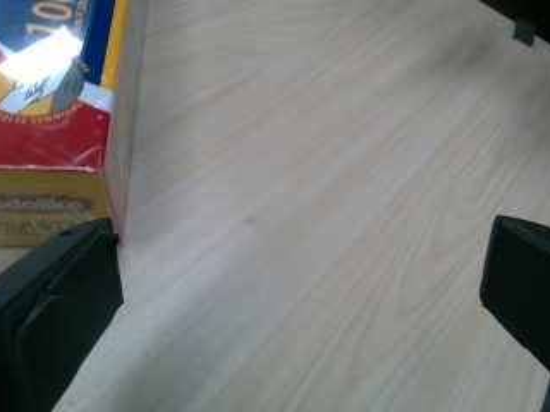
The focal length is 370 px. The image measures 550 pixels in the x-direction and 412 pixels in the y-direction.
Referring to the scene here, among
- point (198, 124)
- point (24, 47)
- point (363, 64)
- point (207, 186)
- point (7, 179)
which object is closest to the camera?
point (7, 179)

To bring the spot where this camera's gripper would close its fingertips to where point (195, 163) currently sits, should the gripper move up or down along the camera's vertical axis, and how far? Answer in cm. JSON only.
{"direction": "up", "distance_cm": 2.9}

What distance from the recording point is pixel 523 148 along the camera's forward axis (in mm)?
274

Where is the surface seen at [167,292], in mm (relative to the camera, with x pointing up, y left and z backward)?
(-35, 44, -151)

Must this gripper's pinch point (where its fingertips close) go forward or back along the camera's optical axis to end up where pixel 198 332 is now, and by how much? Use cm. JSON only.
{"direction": "forward", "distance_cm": 3.2}

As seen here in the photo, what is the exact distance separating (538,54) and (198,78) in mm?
338

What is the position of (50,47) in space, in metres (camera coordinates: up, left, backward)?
(0.059, 0.084, -0.135)

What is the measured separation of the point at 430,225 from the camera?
20.9 cm

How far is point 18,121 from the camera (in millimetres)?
117

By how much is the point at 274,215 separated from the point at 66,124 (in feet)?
0.328

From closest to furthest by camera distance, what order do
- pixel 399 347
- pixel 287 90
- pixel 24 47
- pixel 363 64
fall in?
pixel 24 47, pixel 399 347, pixel 287 90, pixel 363 64

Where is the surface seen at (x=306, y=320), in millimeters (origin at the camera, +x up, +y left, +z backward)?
(-49, -13, -160)

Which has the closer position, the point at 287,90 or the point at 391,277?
the point at 391,277

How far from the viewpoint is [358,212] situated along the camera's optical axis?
0.201m

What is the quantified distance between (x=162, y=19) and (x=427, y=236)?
0.218 metres

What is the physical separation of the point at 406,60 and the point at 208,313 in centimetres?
25.5

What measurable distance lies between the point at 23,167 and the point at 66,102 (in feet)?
0.094

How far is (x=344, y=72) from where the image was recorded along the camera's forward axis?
0.883 ft

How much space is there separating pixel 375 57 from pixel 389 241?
165mm

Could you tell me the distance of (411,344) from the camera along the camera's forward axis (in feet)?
0.546

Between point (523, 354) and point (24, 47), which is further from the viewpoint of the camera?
point (523, 354)

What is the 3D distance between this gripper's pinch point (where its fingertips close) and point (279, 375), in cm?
6.6

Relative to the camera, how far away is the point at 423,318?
6.91 inches

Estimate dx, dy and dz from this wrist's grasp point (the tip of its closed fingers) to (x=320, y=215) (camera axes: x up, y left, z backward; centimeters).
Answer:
(0.3, -1.7, -7.9)

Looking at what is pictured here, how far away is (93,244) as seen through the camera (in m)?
0.077

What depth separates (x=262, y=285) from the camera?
0.164 metres

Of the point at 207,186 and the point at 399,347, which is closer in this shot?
the point at 399,347
